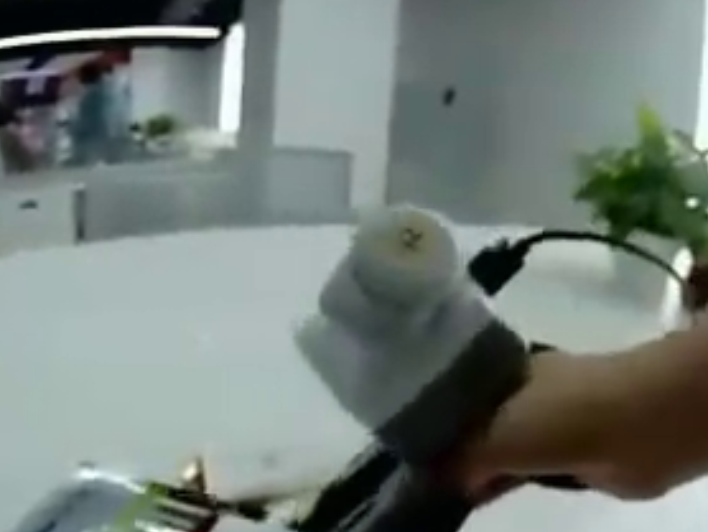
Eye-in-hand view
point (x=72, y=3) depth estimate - 4.79 m.
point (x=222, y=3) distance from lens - 5.42 m.
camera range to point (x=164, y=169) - 1.28 m.
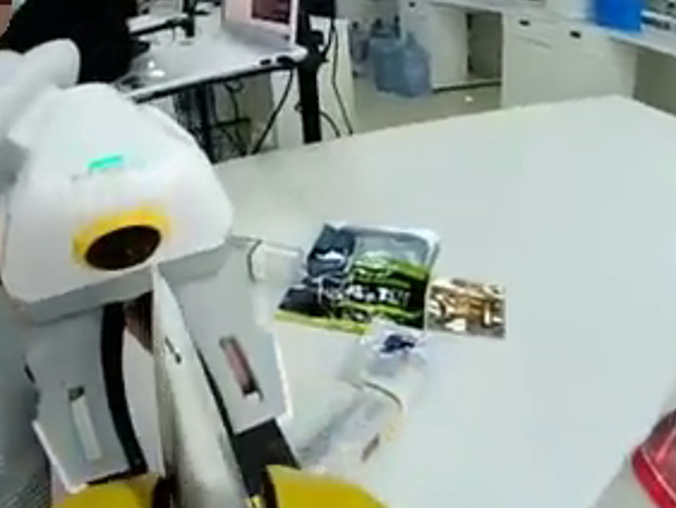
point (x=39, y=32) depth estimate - 0.61 m.
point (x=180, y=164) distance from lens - 0.12 m.
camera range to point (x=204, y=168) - 0.13 m.
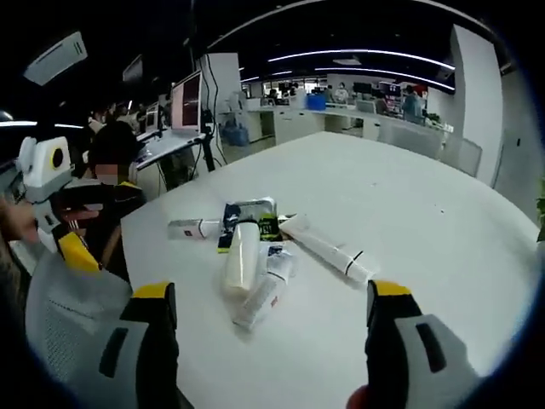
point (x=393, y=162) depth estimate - 0.58 m.
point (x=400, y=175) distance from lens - 0.49 m.
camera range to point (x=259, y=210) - 0.38 m.
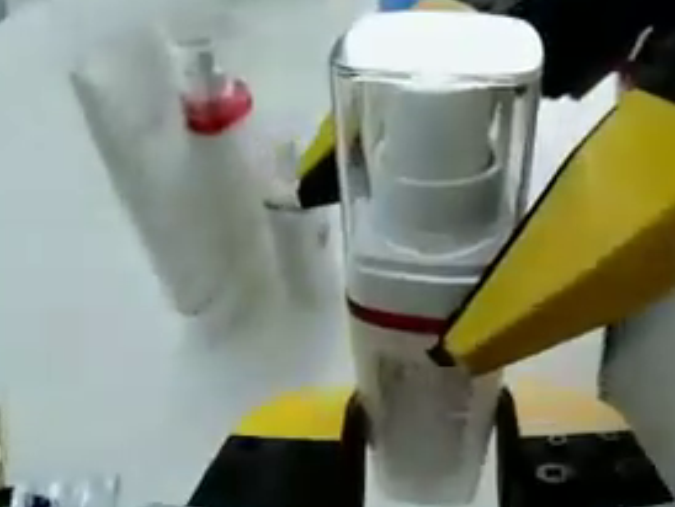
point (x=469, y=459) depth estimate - 0.10 m.
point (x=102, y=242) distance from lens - 0.38 m.
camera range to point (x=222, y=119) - 0.25 m.
